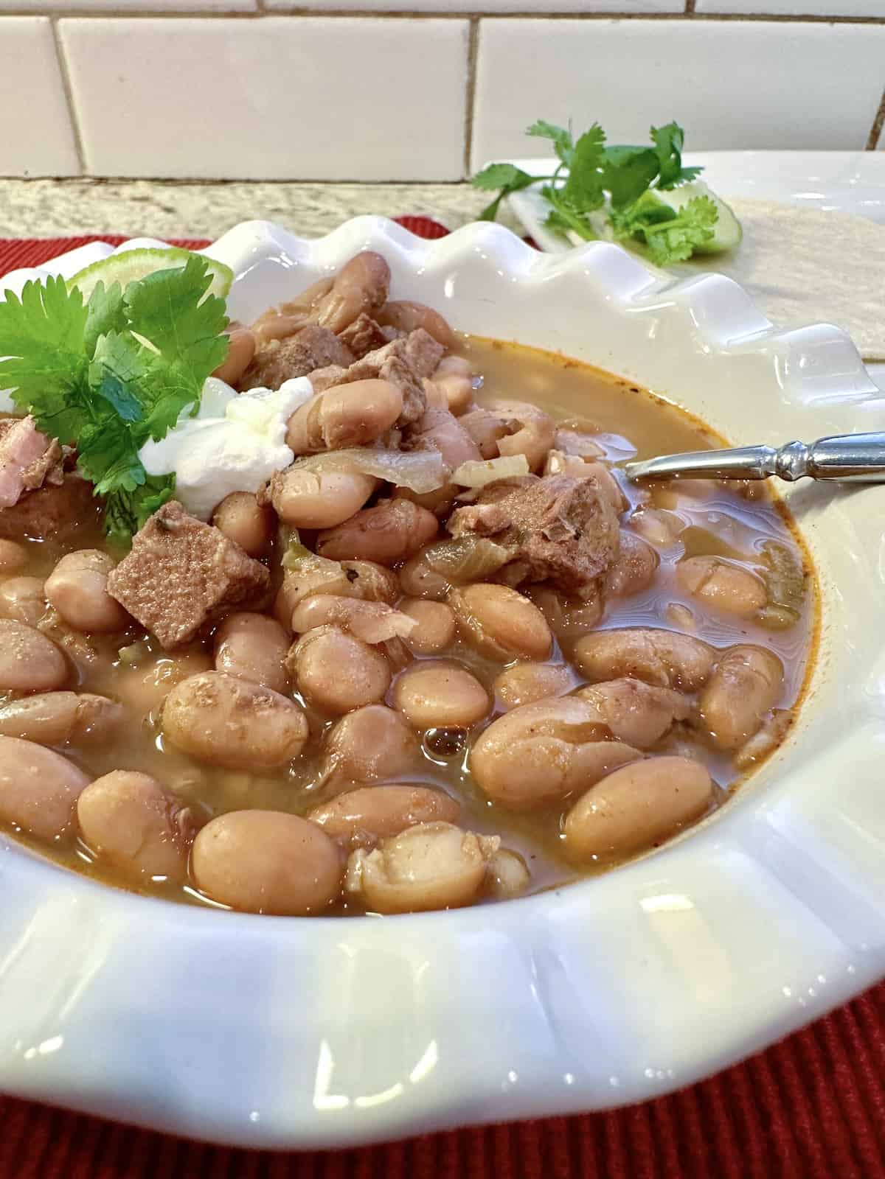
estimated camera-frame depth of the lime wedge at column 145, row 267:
332 mm
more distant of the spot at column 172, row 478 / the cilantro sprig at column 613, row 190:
The cilantro sprig at column 613, row 190
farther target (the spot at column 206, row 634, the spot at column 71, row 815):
The spot at column 206, row 634
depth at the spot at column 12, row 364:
289 mm
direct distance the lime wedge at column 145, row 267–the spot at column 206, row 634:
98 mm
